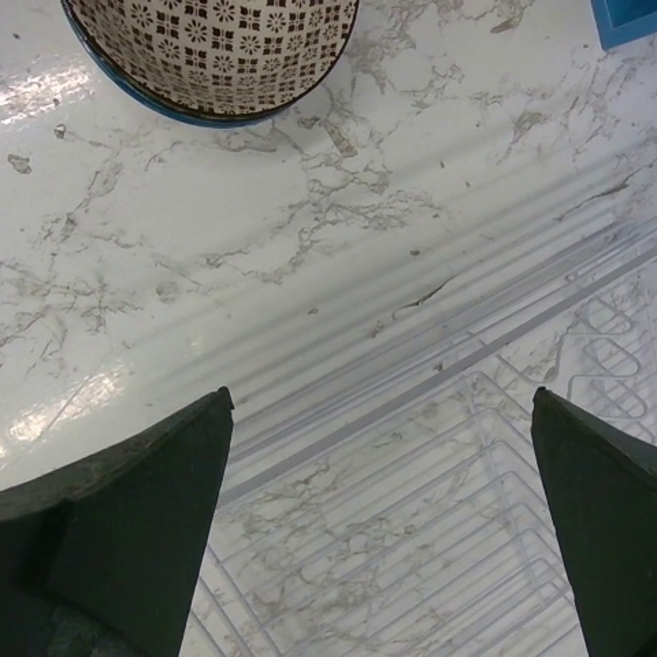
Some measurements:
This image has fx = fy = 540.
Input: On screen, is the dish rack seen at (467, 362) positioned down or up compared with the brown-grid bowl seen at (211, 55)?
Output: down
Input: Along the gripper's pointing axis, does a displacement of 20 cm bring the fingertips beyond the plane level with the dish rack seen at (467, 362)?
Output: Yes.
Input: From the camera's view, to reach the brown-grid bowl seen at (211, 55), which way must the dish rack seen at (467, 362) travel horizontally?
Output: left
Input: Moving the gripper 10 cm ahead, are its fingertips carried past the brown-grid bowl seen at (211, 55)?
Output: No.
